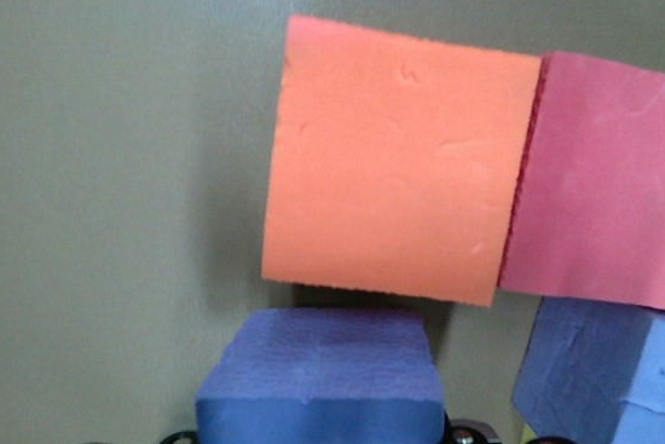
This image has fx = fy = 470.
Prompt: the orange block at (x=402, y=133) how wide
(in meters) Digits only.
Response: 0.056

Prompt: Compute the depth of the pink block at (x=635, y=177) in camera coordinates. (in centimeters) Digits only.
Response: 11.0

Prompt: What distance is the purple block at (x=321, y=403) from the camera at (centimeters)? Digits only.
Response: 10.3

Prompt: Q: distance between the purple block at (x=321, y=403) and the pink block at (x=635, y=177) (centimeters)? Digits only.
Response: 9.0

